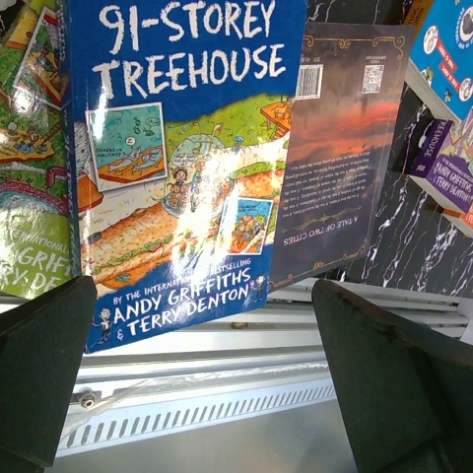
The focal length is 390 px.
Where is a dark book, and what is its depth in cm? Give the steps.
Location: (335, 148)
Opposite edges: (321, 272), (360, 26)
Size in the image = √((360 - 321)² + (272 - 26)²) = 249 px
Physical size ≈ 20.6 cm
Depth = focal length · physical size / size in the image = 390 · 20.6 / 249 = 32.3 cm
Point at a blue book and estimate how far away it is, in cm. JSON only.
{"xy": [187, 168], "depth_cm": 21.0}
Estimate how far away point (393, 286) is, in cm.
52.2
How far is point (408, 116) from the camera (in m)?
0.399
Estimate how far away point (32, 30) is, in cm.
16.8
